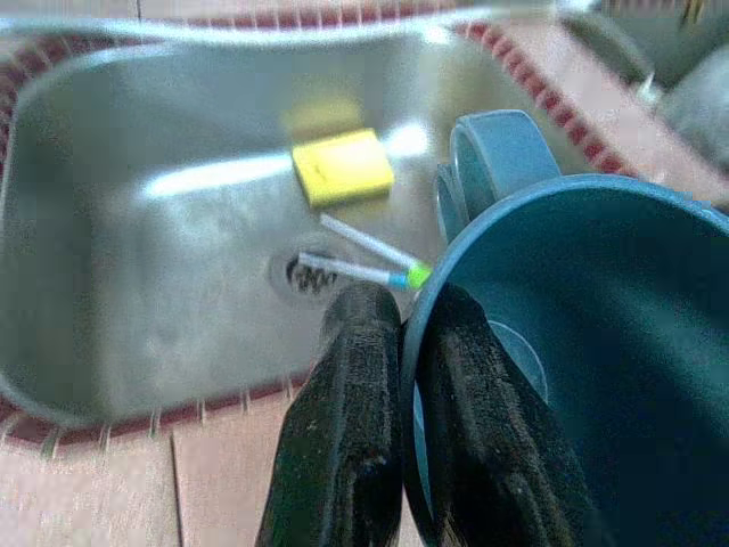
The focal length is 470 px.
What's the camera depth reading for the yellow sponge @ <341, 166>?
488mm
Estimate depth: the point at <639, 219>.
77mm
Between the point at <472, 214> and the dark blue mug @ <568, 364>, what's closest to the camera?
the point at <472, 214>
